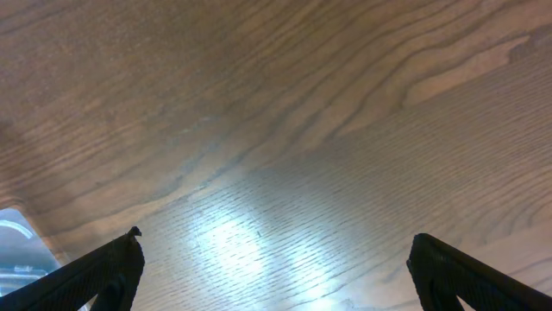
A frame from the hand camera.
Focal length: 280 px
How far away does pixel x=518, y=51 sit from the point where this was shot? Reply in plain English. About 25.0 cm from the camera.
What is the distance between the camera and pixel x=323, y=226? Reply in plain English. About 28.9 cm.
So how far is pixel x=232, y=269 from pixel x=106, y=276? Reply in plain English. ~23.7 cm
